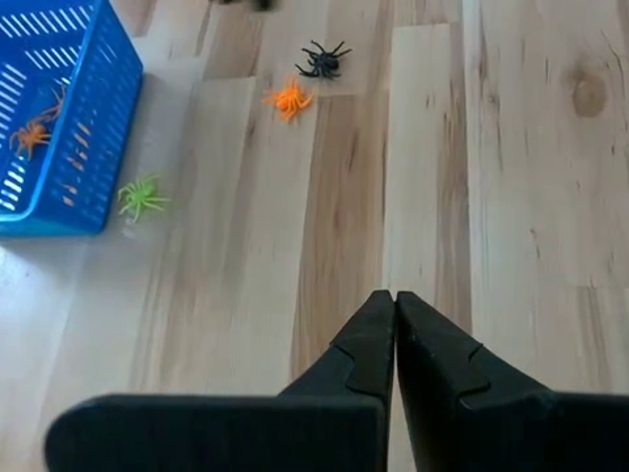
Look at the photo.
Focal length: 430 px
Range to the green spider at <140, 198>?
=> Approximately 27.0 cm
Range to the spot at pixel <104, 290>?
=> Approximately 25.5 cm
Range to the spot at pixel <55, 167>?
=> Approximately 22.5 cm
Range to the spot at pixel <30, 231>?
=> Approximately 25.2 cm
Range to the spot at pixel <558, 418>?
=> Approximately 3.5 cm
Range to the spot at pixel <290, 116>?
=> Approximately 26.3 cm
